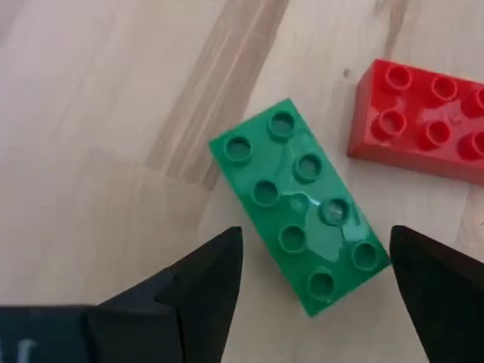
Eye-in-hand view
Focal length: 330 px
lateral offset of the green block seen at <303, 206> from the gripper fingers? Close to 0.5 cm to the left.
sideways offset the red block seen at <446, 121> vs gripper That's 4.4 cm to the right.
Quick one: in the hand's frame, is the green block seen at <303, 206> up or down from the tool line, and how far? Should be 1.2 cm up.
What forward advance puts the fingertips level with the red block seen at <446, 121>? The red block seen at <446, 121>: 1.6 cm.
